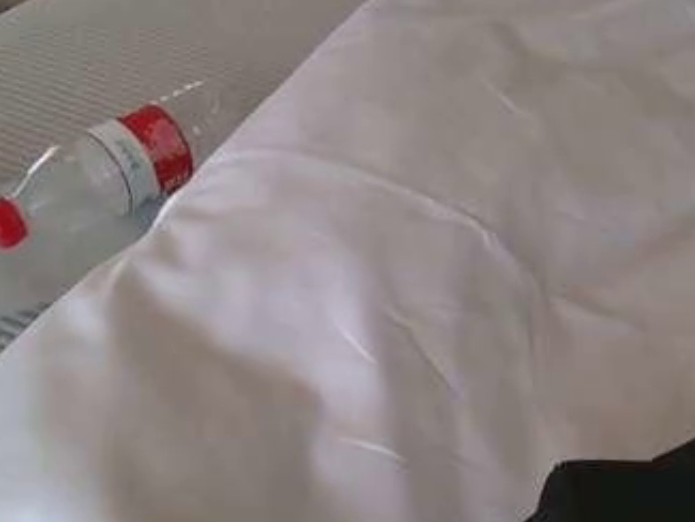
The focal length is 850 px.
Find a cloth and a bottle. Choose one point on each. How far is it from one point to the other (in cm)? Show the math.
Cloth: pixel (608, 178), depth ~ 42.1 cm
Bottle: pixel (122, 165), depth ~ 59.8 cm
Offset across the image ~ 31.2 cm
Depth offset = 59.8 - 42.1 = 17.7 cm
Total distance = sqrt(offset across the image**2 + depth offset**2) = sqrt(31.2**2 + 17.7**2) = 35.9 cm
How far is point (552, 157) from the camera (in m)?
0.414
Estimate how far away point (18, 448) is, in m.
0.256
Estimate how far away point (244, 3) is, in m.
0.910
